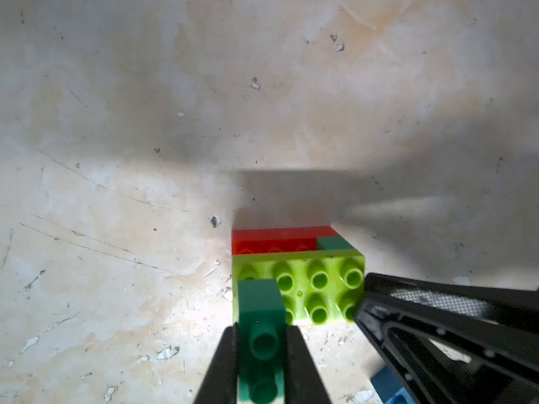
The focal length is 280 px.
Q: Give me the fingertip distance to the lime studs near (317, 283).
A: 4.5 centimetres
